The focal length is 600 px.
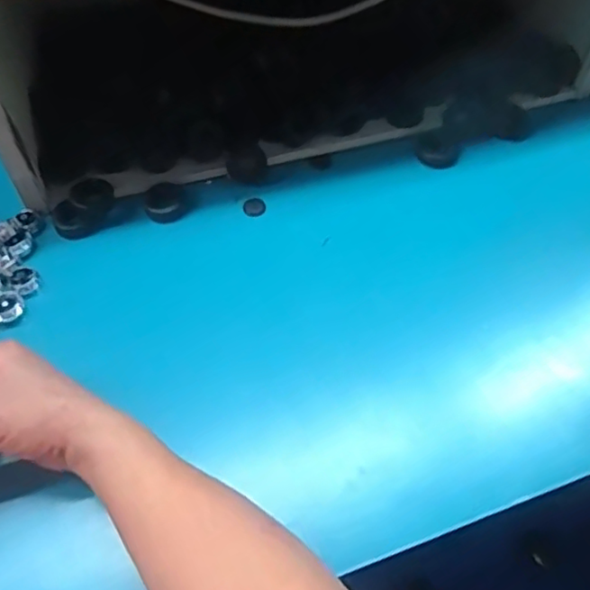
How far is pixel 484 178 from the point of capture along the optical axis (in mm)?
587

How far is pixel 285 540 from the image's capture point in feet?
1.111

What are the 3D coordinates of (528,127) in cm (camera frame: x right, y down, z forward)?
(24.1, -17.9, 61.4)

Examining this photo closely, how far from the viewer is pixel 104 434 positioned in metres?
0.370

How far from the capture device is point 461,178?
0.585 metres

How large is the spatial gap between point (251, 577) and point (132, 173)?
14.76 inches

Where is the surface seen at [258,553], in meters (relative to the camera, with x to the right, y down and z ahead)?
(-0.020, 0.128, 0.329)

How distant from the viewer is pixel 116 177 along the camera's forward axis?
0.555 metres

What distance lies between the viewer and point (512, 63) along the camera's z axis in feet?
2.109

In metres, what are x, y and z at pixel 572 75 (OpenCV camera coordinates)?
(0.311, -0.251, 0.657)

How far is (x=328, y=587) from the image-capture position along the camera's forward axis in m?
0.318

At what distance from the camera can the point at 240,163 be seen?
0.570 m

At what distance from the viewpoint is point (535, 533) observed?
2.149 feet

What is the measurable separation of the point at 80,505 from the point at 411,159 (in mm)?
414

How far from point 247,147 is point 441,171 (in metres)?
0.196
